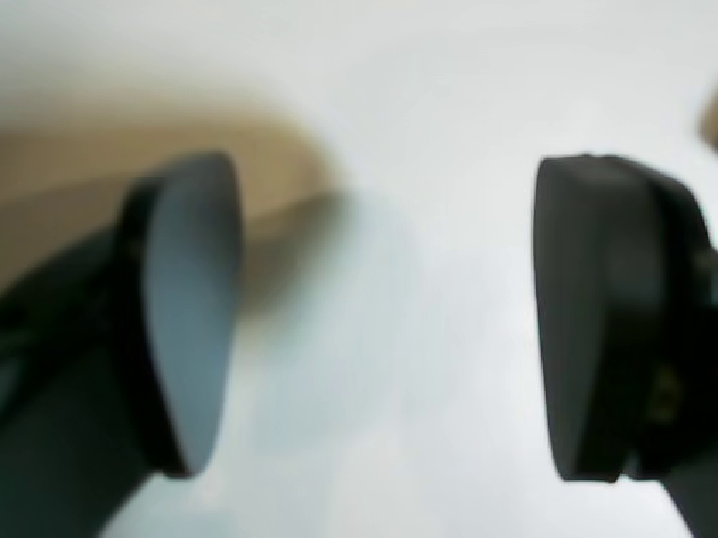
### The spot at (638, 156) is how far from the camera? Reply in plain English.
The spot at (638, 156) has a depth from the camera of 16.6 cm.

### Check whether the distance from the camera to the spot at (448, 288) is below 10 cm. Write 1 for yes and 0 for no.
0

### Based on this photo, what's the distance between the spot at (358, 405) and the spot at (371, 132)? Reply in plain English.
The spot at (358, 405) and the spot at (371, 132) sit about 5.4 cm from each other.

